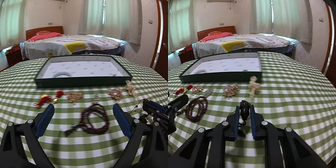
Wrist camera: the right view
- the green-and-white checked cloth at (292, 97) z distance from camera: 192 mm.
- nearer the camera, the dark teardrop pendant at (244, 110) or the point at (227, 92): The dark teardrop pendant at (244, 110).
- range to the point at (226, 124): 69 mm.
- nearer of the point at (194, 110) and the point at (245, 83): The point at (194, 110).
